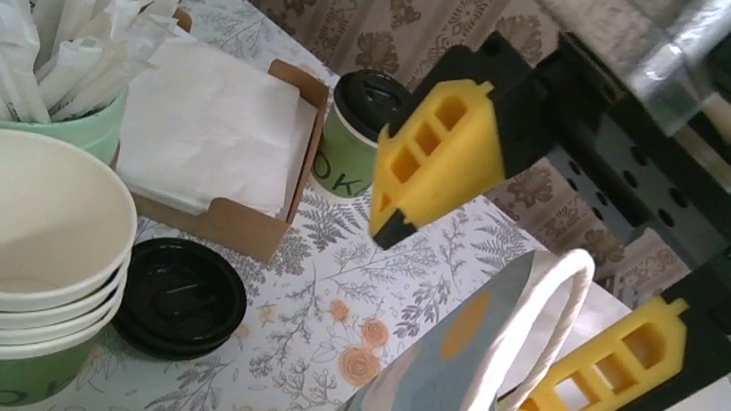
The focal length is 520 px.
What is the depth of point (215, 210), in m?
0.408
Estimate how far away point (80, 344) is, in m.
0.261
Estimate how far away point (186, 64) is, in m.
0.474
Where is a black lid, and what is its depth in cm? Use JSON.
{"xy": [184, 295], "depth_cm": 38.0}
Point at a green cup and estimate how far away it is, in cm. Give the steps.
Position in the image: (368, 96)
Edge pixels: (328, 192), (381, 74)
Apparent span = sqrt((381 - 328)^2 + (192 - 74)^2) = 129 px
True span ≈ 12.5 cm
Depth = focal length * true span / apparent span = 520 * 12.5 / 129 = 50.4 cm
